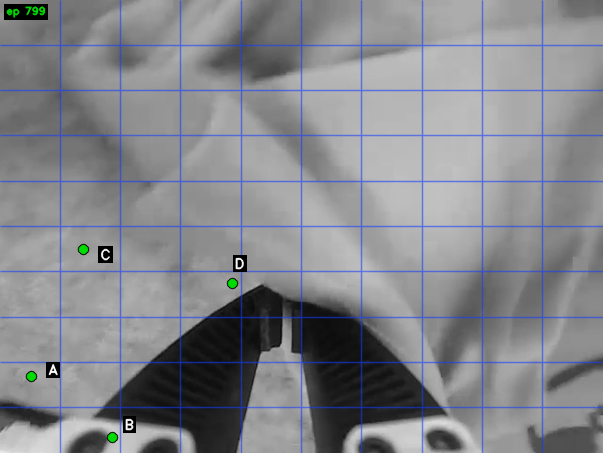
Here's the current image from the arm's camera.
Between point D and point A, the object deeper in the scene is point A.
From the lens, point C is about 148 millimetres away.
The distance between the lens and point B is 70 millimetres.
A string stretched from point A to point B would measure 158 millimetres.
